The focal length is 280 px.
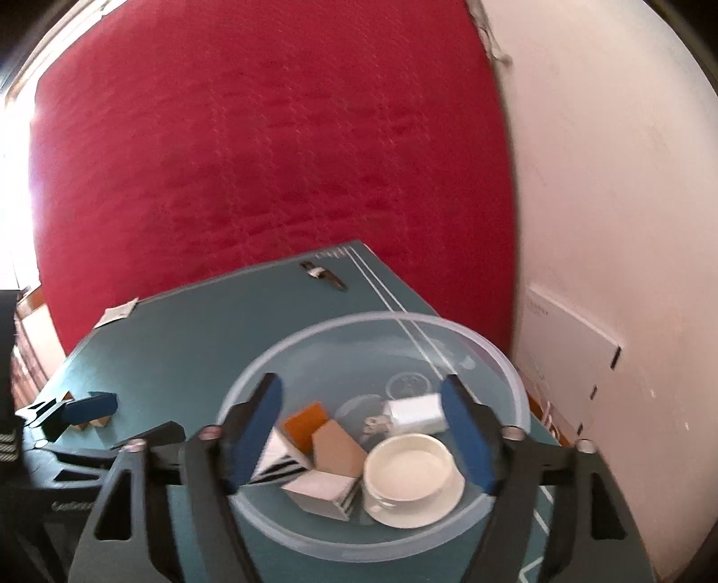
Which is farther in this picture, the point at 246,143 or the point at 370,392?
the point at 246,143

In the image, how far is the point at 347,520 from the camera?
0.13 meters

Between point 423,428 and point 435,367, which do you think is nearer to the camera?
point 423,428

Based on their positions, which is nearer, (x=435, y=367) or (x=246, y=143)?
(x=435, y=367)

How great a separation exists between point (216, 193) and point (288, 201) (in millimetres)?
185

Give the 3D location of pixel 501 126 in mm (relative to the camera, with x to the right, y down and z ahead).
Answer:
(429, -538, 623)

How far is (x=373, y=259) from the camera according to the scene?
545 mm

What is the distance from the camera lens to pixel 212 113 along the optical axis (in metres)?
0.48

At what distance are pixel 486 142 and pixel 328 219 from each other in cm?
51.3

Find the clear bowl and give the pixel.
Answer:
(314, 334)

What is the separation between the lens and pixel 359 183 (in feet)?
2.06

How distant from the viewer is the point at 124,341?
1.283ft

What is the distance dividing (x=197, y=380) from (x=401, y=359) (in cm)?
23.7

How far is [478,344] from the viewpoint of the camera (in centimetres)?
22.6

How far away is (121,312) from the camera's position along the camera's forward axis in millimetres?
520

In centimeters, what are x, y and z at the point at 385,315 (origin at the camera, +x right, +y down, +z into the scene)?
(2.7, 1.1, 28.8)

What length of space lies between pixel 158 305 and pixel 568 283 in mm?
1043

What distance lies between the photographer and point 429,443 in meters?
0.16
